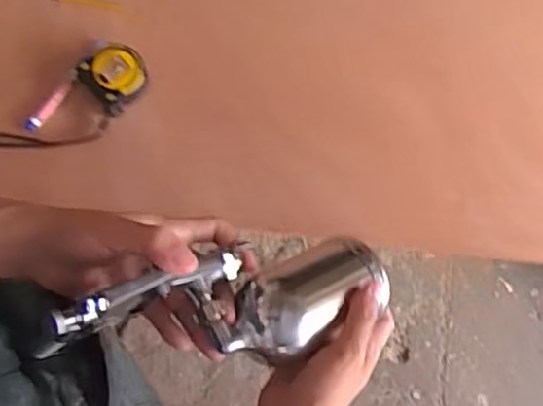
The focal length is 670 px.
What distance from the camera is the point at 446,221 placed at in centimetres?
74.8

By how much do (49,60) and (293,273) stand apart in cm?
43.4

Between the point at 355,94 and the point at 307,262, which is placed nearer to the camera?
the point at 307,262

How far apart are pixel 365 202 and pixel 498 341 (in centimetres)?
85.8

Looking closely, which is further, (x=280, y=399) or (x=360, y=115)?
(x=360, y=115)

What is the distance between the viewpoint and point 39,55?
77.2 centimetres

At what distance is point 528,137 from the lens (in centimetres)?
76.6

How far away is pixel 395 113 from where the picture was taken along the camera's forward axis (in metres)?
0.77

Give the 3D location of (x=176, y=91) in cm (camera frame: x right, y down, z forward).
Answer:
(-10.9, -12.9, 77.5)

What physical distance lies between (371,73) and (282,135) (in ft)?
0.41

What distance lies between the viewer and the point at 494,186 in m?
0.76

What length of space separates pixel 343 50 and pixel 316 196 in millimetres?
174

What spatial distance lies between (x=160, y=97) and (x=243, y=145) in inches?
4.38

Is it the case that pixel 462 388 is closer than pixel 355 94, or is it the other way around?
pixel 355 94

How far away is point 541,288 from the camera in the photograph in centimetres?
148.0

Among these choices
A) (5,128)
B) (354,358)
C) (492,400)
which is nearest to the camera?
(354,358)

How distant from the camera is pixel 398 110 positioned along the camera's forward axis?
2.520 feet

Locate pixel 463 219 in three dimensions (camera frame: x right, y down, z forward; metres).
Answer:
(0.214, 0.019, 0.747)

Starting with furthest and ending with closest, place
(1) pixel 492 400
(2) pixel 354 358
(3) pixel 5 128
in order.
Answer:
(1) pixel 492 400 → (3) pixel 5 128 → (2) pixel 354 358

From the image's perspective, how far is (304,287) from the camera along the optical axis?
19.92 inches

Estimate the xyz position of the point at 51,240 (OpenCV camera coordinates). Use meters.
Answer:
(-0.148, 0.025, 0.457)

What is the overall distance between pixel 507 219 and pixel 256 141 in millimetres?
295

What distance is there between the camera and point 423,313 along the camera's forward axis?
146.2 cm
